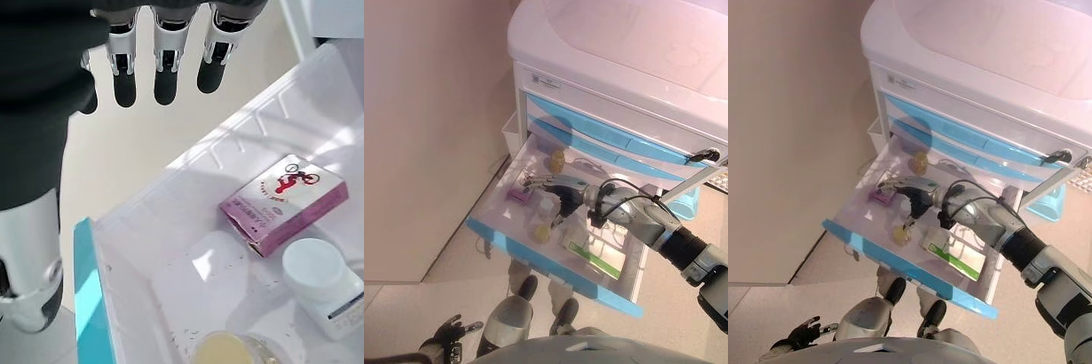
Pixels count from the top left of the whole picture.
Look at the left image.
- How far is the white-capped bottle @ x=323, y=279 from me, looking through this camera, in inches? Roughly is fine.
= 7
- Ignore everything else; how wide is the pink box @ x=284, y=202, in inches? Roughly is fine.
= 3
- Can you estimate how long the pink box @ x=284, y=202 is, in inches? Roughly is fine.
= 4
